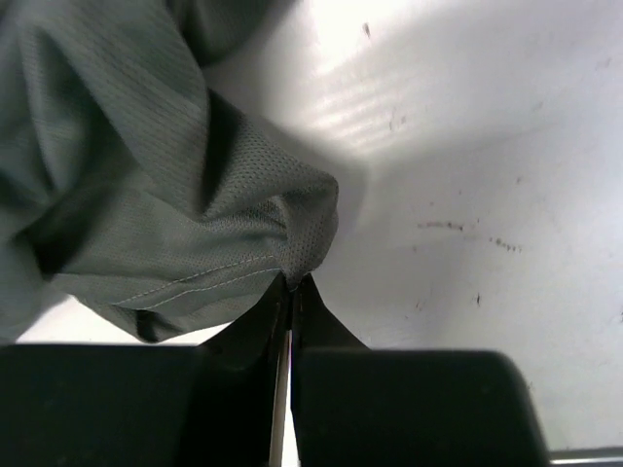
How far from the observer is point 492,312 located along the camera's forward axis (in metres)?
0.146

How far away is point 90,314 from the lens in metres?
0.187

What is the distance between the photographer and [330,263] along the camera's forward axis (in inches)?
5.79

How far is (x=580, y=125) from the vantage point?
0.351 ft

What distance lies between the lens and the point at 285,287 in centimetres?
12.5

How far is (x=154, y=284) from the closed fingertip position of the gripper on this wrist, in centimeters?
6.0

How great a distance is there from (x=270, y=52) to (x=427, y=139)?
0.177 feet

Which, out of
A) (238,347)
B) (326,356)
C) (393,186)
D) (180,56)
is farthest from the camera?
(393,186)

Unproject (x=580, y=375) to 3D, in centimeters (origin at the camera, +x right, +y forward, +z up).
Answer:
(11.0, 15.4, -5.6)

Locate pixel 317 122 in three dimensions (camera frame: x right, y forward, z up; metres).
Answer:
(0.002, 0.119, 0.037)

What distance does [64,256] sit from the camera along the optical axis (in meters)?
0.156

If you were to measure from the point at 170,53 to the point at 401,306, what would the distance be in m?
0.118

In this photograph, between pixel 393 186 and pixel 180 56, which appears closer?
pixel 180 56

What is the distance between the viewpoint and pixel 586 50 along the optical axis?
97 mm

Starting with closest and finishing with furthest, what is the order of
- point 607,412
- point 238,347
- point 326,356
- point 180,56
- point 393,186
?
point 326,356, point 238,347, point 180,56, point 393,186, point 607,412

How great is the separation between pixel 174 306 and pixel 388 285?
92 millimetres

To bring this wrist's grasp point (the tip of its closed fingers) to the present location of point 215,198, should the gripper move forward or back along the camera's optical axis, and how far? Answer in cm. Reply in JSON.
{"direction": "back", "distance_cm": 2.7}

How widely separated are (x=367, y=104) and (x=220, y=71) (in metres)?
0.046

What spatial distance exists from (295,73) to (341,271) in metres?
0.073

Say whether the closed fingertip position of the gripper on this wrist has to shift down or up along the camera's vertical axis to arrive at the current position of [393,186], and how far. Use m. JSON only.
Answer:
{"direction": "up", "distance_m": 0.034}

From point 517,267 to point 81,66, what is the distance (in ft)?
0.489

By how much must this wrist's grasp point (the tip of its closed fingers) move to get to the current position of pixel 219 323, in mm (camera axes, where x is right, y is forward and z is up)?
(-34, 17, -20)

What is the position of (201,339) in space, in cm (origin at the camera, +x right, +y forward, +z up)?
(-5.2, 17.9, -4.7)

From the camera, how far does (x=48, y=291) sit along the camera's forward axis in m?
0.178

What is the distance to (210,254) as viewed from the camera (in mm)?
146

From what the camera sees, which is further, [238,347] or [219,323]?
[219,323]
